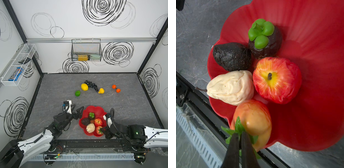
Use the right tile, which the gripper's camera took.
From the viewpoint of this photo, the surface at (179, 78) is 29.7 centimeters away.
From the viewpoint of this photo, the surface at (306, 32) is 18.1 centimeters away.
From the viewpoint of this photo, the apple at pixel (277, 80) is 12.8 centimeters away.
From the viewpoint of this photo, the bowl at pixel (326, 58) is 16.5 centimeters away.
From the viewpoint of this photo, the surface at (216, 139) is 21.5 centimeters away.
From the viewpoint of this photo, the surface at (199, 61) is 27.9 centimeters away.
